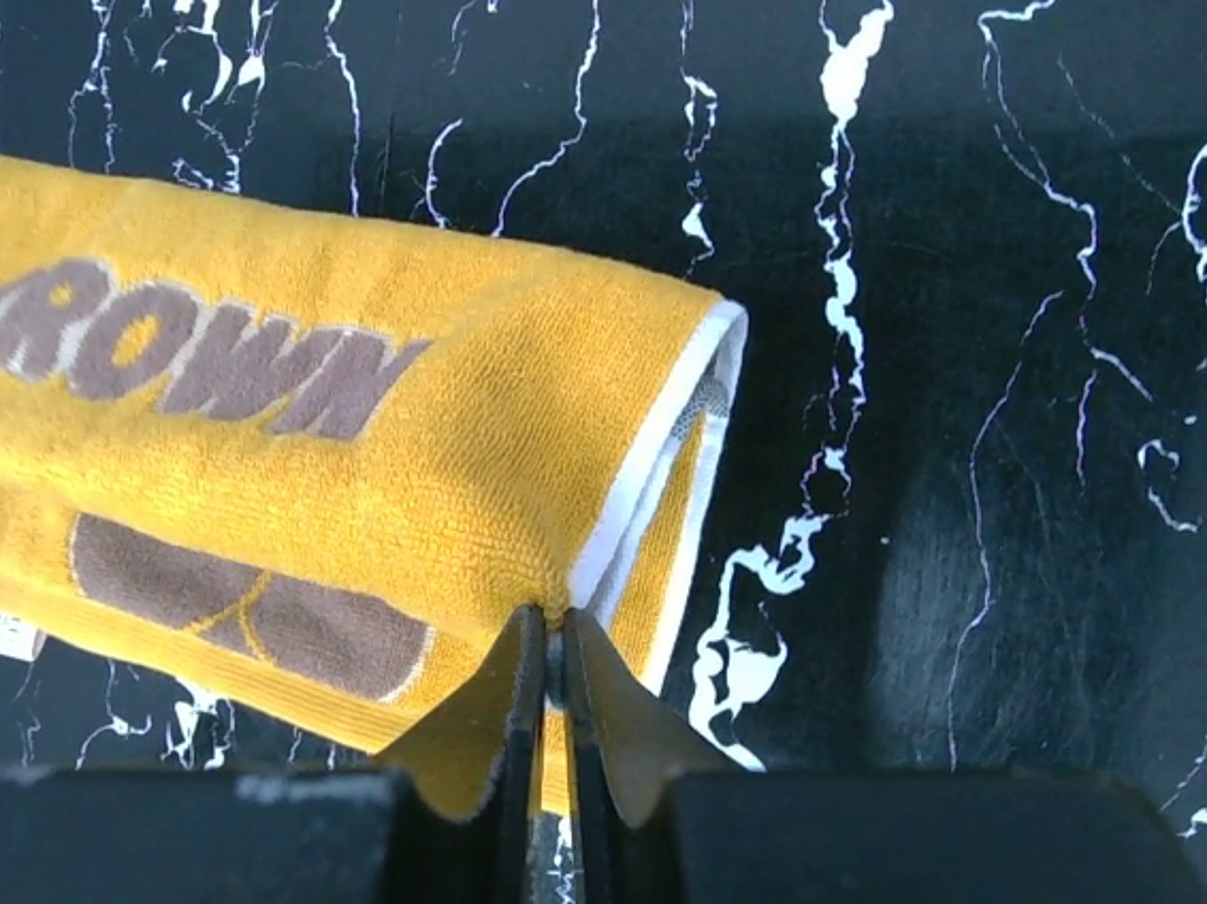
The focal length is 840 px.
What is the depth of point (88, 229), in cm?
21.6
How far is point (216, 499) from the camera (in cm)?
16.9
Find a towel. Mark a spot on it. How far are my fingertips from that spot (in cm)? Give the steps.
Where the fingertips would meet: at (553, 630), depth ≈ 14.9 cm
Towel: at (267, 453), depth ≈ 16.9 cm
Ahead = object depth − fingertip depth = 16.9 − 14.9 = 2.0 cm
Right of the fingertips ≈ -5.8 cm
Down from the fingertips ≈ -3.3 cm
Distance = √(ahead² + right² + down²) = √(2.0² + (-5.8)² + (-3.3)²) = 7.0 cm
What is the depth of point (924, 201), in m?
0.205
